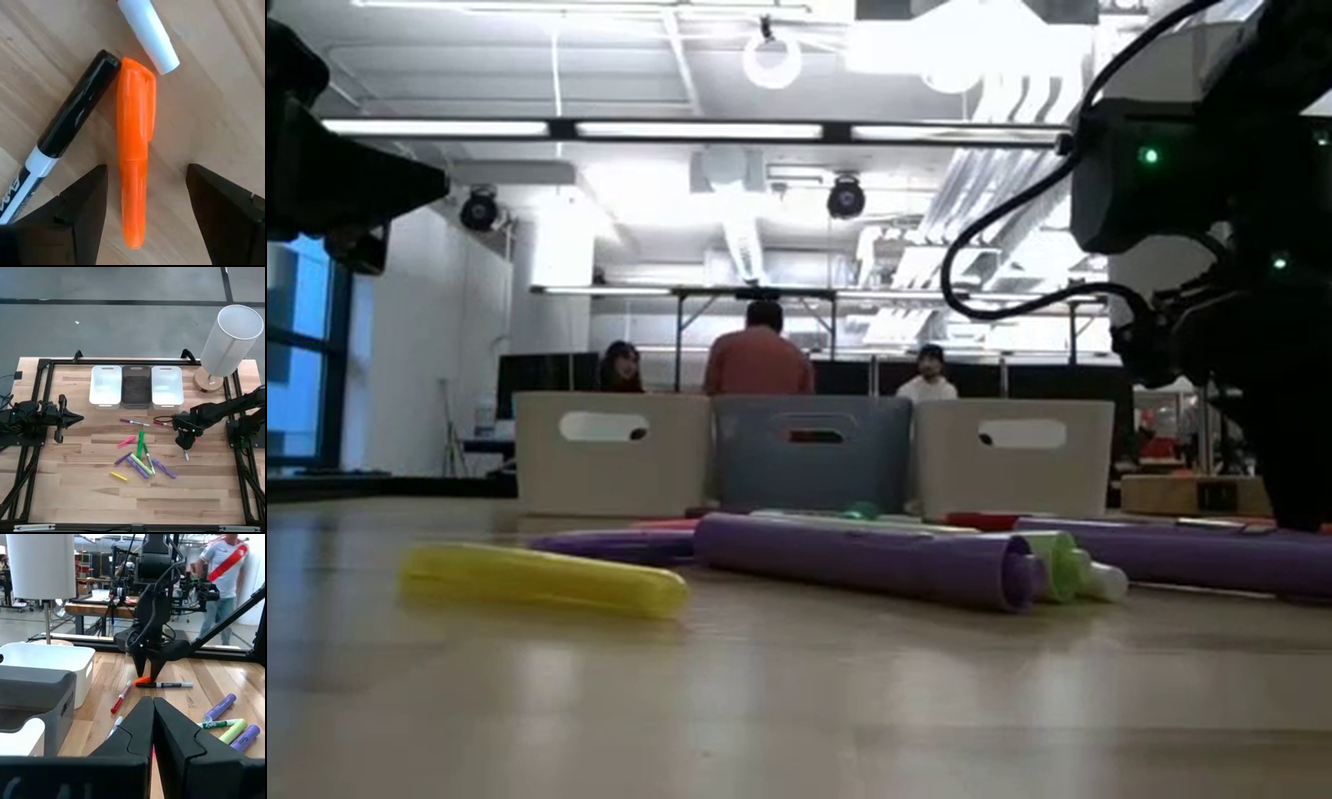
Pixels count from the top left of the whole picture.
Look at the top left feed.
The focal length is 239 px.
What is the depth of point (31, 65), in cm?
9.7
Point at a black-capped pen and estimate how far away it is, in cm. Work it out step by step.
Pixel: (65, 132)
Endpoints: (43, 133), (65, 149)
Size in pixels = sqrt((65 - 43)^2 + (149 - 133)^2) = 27 px
Physical size ≈ 1.1 cm
Distance = focal length * physical size / size in pixels = 239 * 1.1 / 27 = 9.7 cm
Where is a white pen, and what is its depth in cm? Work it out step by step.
Pixel: (145, 33)
Endpoints: (138, 39), (163, 25)
Size in pixels = sqrt((163 - 138)^2 + (39 - 25)^2) = 29 px
Physical size ≈ 1.0 cm
Distance = focal length * physical size / size in pixels = 239 * 1.0 / 29 = 8.2 cm
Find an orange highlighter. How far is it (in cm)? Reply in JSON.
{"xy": [134, 147], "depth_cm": 9.6}
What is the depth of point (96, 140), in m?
0.107
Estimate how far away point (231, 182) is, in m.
0.083
